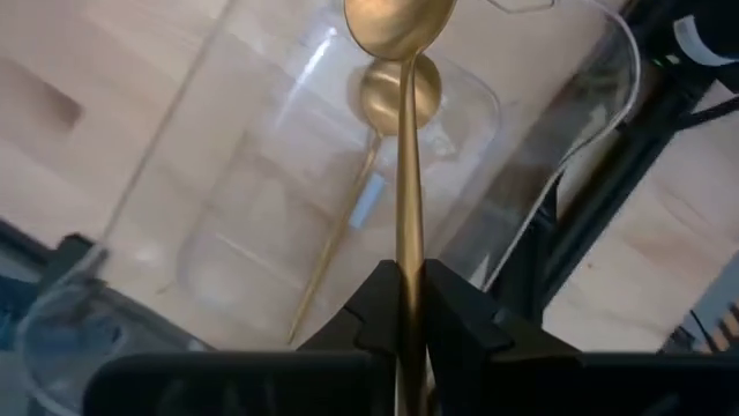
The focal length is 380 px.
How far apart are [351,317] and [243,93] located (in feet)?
0.69

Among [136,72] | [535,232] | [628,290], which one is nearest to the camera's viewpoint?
[535,232]

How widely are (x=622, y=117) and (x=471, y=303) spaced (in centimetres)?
23.1

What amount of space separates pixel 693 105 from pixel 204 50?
32.3 cm

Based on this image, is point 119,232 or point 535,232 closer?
point 535,232

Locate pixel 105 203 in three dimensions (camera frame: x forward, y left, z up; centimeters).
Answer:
(24.4, 17.8, 0.4)

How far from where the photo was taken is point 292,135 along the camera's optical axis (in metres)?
0.24

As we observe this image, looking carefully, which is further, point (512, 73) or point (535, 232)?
point (512, 73)

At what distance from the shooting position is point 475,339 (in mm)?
62

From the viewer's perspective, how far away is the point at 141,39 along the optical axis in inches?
9.15

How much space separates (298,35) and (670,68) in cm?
23.5

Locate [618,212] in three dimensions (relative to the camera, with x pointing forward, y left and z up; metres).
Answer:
(0.262, -0.173, -0.001)

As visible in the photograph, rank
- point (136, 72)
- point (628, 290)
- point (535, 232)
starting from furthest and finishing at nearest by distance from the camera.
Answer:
point (628, 290), point (136, 72), point (535, 232)

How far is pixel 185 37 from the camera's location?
234 mm

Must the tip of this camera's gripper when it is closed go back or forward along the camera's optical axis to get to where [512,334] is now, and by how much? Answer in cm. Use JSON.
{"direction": "back", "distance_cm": 4.6}

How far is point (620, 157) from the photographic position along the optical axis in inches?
9.73

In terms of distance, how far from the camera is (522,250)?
181 mm

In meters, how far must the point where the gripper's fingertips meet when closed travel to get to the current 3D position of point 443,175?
0.15

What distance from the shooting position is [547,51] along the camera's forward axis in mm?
247

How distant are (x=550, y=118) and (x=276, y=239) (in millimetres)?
203

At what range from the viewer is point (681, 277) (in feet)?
0.89

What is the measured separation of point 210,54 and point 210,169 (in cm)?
7.3

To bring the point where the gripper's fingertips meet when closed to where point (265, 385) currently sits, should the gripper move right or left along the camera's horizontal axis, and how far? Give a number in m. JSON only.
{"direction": "left", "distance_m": 0.021}

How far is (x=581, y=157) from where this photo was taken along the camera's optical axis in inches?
10.01

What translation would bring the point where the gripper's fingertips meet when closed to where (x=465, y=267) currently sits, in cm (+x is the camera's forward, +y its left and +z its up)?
(14.6, -5.2, -2.1)

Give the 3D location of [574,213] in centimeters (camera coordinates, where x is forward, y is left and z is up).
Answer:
(25.4, -13.7, -0.2)
